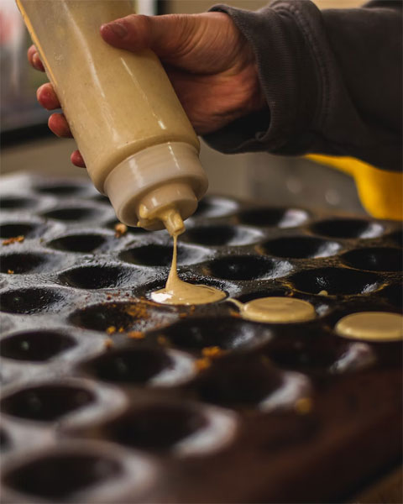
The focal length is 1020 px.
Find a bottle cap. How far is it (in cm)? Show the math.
Position in the image: (157, 186)
Edges: (112, 206), (201, 167)
Size in pixels = √((201 - 112)² + (206 - 167)²) = 97 px
Real size ≈ 5.5 cm
Depth = focal length · real size / size in pixels = 1020 · 5.5 / 97 = 57.8 cm
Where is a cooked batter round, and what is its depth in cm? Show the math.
Position in the image: (276, 310)
Edges: (228, 300), (315, 312)
Size in pixels = √((315 - 228)² + (312 - 300)²) = 88 px
Real size ≈ 4.9 cm
Depth = focal length · real size / size in pixels = 1020 · 4.9 / 88 = 56.8 cm
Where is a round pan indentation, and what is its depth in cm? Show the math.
Position in the image: (158, 429)
Edges: (104, 433), (210, 422)
Size in pixels = √((210 - 104)² + (433 - 422)²) = 107 px
Real size ≈ 5.0 cm
Depth = focal length · real size / size in pixels = 1020 · 5.0 / 107 = 47.7 cm
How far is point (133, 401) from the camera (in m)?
0.485
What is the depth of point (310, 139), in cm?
79.5
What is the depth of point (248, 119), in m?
0.800
